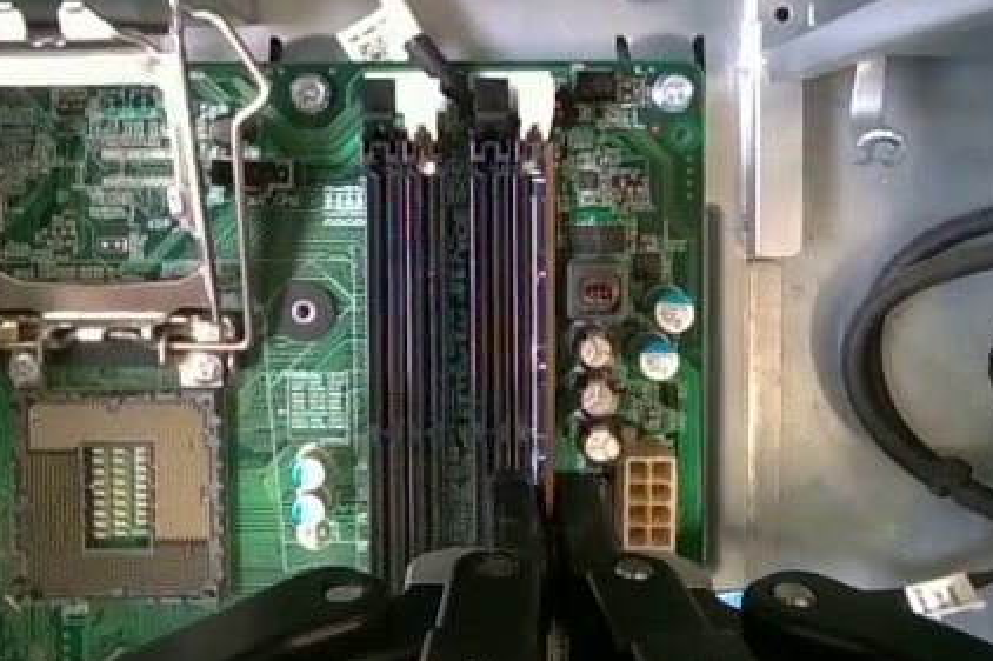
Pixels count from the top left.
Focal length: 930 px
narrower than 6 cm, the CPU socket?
Yes
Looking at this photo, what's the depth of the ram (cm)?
About 17.4 cm
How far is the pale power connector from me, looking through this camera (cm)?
About 17.7 cm
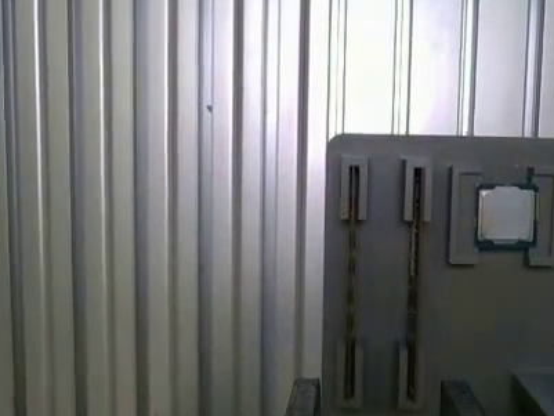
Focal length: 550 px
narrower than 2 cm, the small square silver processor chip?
No
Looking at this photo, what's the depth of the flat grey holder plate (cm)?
About 33.1 cm
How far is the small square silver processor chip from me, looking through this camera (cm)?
About 31.3 cm
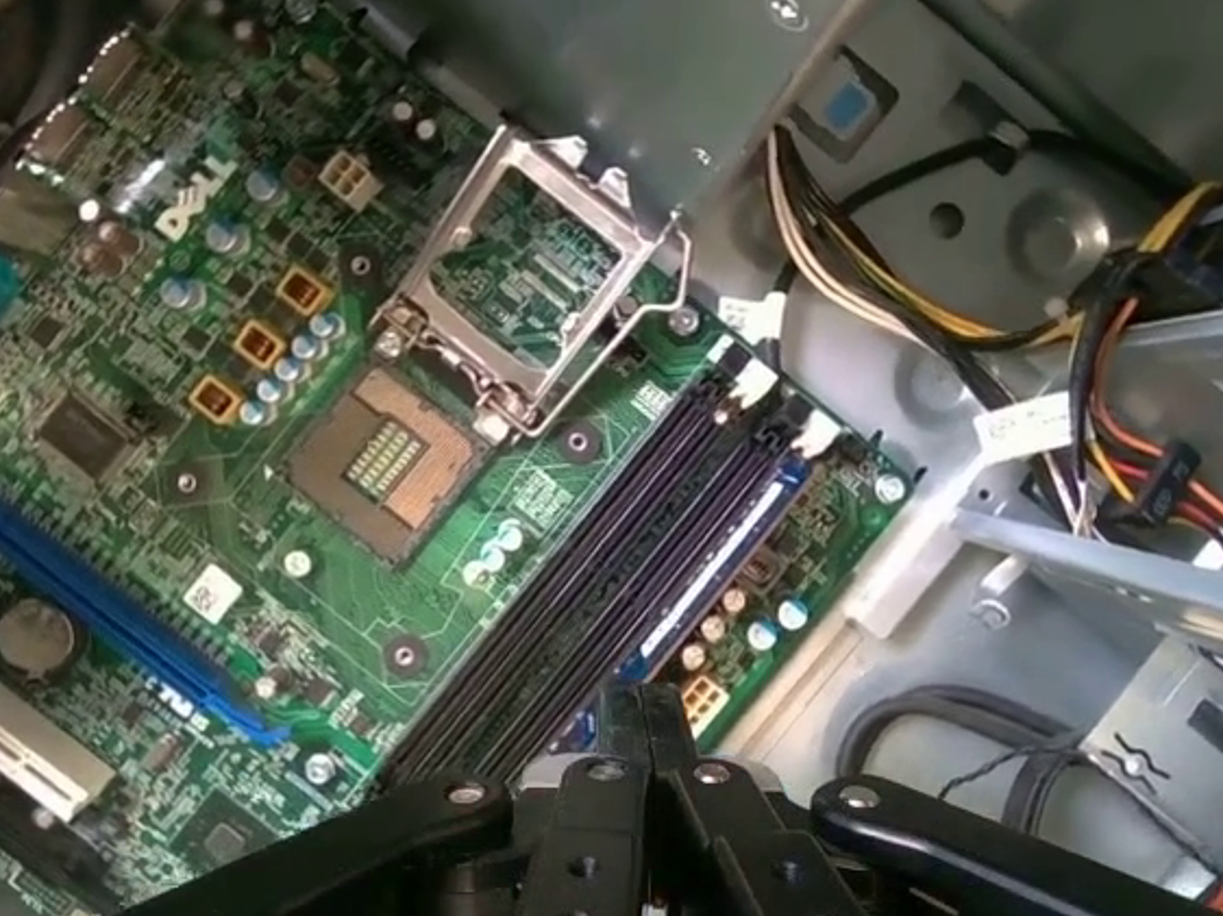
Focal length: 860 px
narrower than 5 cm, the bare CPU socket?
Yes
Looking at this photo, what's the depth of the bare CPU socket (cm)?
About 23.2 cm
